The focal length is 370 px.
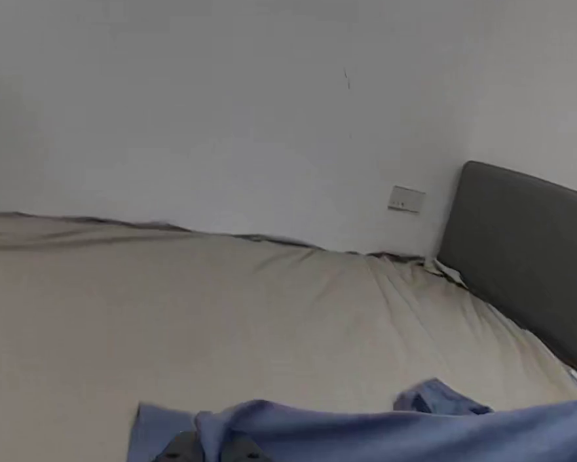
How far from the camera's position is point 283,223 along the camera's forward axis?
56.38 inches

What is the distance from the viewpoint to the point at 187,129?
47.64 inches

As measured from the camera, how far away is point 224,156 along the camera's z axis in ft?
4.201

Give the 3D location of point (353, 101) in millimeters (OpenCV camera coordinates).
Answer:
(259, -488, 1369)

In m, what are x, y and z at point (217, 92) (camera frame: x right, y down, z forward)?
(-0.224, -0.474, 1.204)

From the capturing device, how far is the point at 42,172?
107.6 cm

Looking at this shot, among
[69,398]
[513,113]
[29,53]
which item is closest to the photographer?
[69,398]

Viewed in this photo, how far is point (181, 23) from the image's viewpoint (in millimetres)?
1094

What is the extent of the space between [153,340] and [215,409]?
19.7 cm

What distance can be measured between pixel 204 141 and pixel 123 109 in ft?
0.973

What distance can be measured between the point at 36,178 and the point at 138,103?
0.442 m

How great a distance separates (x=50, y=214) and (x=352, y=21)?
1.311m

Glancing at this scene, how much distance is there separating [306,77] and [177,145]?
0.520 metres

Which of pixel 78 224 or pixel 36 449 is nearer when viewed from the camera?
pixel 36 449

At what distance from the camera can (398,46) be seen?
4.447 feet

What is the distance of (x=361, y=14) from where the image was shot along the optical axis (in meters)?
1.273

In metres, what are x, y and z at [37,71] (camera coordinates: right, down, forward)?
(-0.790, -0.561, 0.974)

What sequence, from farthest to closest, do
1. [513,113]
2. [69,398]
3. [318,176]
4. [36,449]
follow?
[513,113] > [318,176] > [69,398] > [36,449]

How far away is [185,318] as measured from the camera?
721 mm

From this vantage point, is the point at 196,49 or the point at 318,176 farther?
the point at 318,176

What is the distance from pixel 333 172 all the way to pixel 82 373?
1.156 m

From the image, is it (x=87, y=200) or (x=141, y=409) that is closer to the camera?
(x=141, y=409)

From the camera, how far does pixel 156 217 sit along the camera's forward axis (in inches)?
49.78
